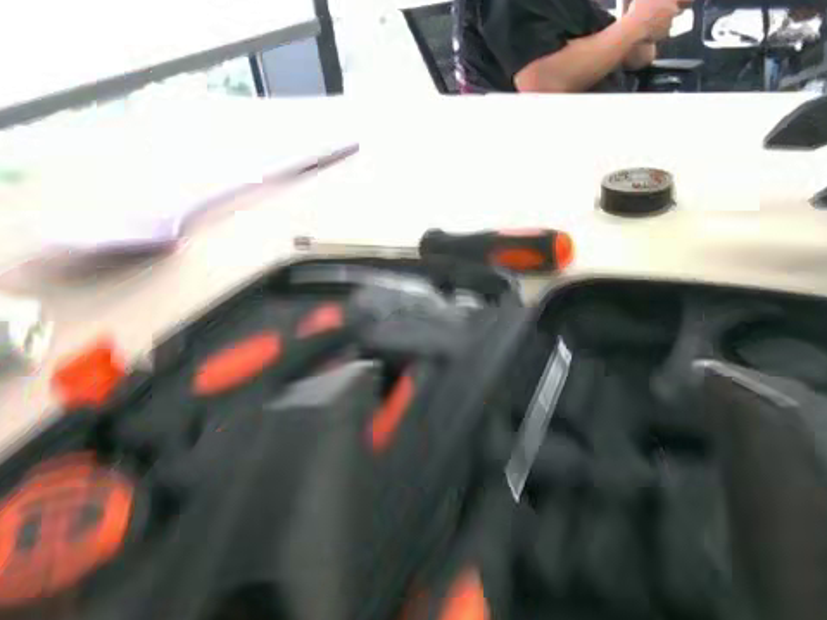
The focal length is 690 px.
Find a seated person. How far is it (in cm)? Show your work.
Location: (560, 6)
Opposite edges: (453, 13), (675, 13)
Size in the image = 675 − 453 = 222 px
True size ≈ 37.4 cm
Distance = focal length × true size / size in the image = 690 × 37.4 / 222 = 116.2 cm
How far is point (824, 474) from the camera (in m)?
0.069
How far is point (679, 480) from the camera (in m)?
0.211
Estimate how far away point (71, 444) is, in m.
0.250
